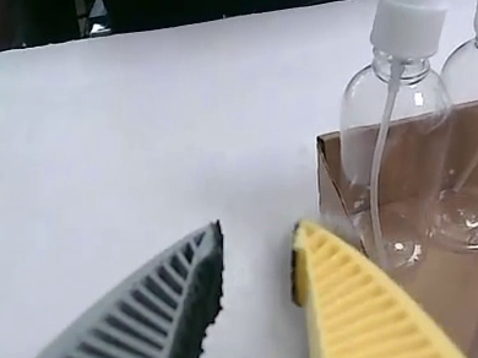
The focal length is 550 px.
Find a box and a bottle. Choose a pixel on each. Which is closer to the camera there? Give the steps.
Box: pixel (451, 281), depth ≈ 24.5 cm
Bottle: pixel (397, 88), depth ≈ 19.8 cm
Comparison: 19.8 < 24.5
Closer to the camera: bottle
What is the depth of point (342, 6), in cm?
46.3
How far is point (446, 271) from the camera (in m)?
0.249
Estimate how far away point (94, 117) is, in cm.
36.7
